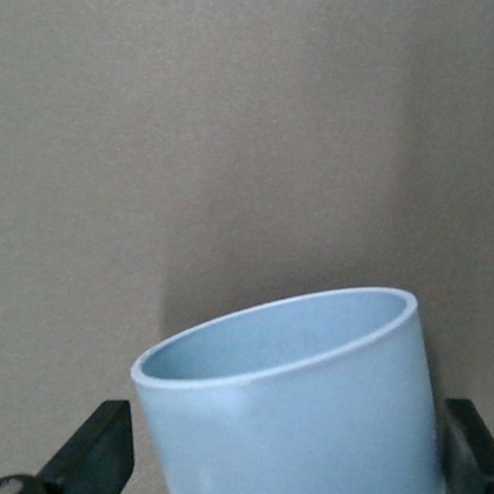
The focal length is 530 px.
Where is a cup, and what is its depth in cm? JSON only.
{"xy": [288, 408], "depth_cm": 11.7}
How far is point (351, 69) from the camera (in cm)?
18.7
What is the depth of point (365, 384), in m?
0.125
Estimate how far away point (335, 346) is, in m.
0.173
